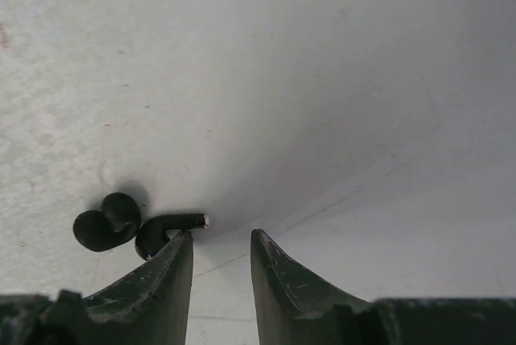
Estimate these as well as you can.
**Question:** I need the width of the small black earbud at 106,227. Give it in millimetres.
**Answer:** 16 millimetres.

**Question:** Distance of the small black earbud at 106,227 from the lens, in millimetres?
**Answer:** 136 millimetres.

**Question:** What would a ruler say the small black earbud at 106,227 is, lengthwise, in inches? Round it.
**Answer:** 1 inch.

